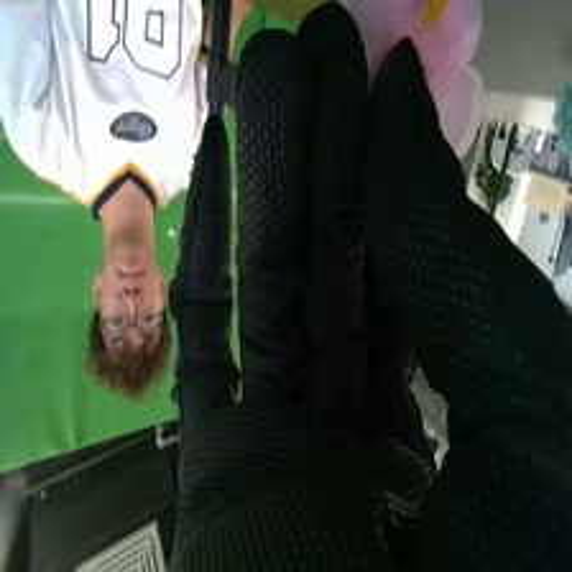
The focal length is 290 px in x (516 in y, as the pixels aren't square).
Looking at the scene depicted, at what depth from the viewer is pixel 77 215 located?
99.0 cm
